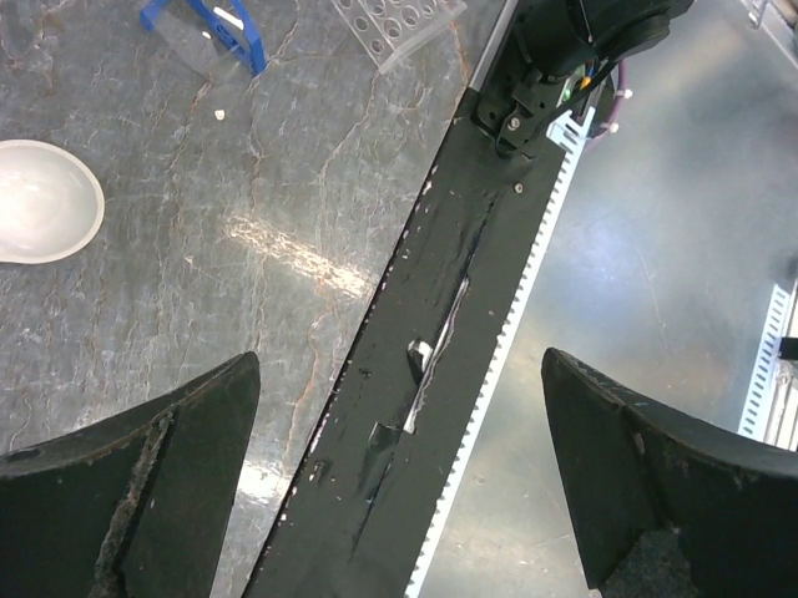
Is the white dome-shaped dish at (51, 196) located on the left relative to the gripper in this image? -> yes
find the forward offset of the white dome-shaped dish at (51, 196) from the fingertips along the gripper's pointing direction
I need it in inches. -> About 5.3 in along the axis.
